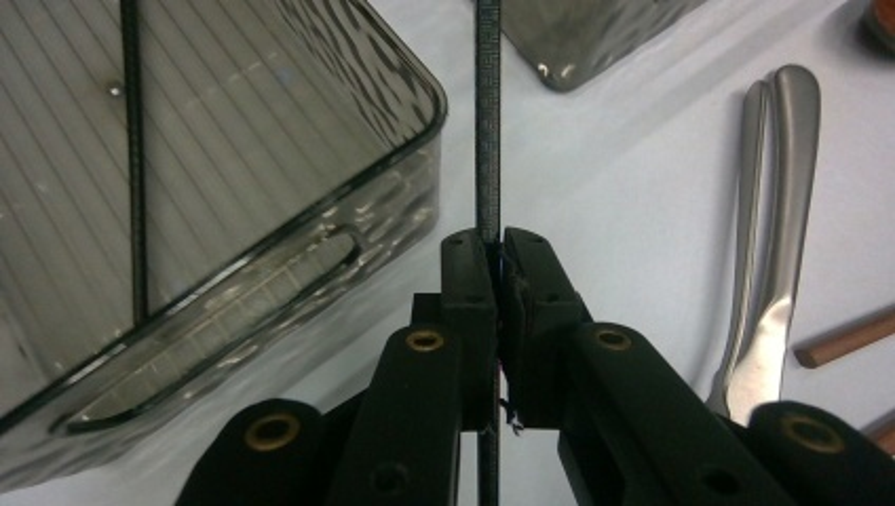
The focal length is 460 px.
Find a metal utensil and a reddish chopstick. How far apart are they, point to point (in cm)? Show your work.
Metal utensil: at (771, 218), depth ≈ 18.0 cm
Reddish chopstick: at (870, 329), depth ≈ 16.8 cm
Difference across the image ≈ 5.1 cm
Depth difference = 18.0 - 16.8 = 1.2 cm
Total distance = √(difference across the image² + depth difference²) = √(5.1² + 1.2²) = 5.2 cm
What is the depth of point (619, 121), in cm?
19.2
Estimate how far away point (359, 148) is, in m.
0.19
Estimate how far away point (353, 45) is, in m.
0.14
